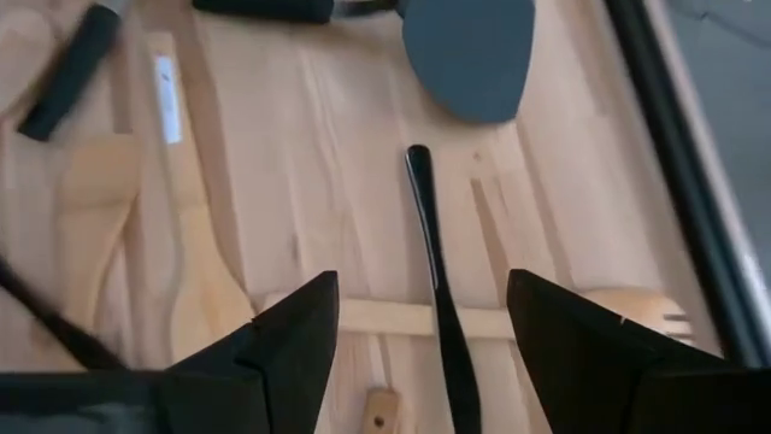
> You're looking through the wrist camera. How would you move to aim straight at the black utensil at pixel (455, 357)? No need to be exact. Say it as you would aloud.
right three centimetres and down thirteen centimetres
> Tell the distance of the fingers tips to the dark handle at pixel (89, 46). No need to be exact. Say it as you would aloud.
thirty-six centimetres
> From the tips of the fingers, how far forward along the approach axis is the black utensil at pixel (455, 357)? No need to be exact. Say it as you would aloud.
twelve centimetres
> Is the wooden utensil at pixel (100, 179) positioned to the left or right of the gripper in this frame?
left
> Along the direction of approach, how far does the wooden utensil at pixel (100, 179) lie ahead of the tips? No need to be exact. Say it as you would aloud.
twenty centimetres
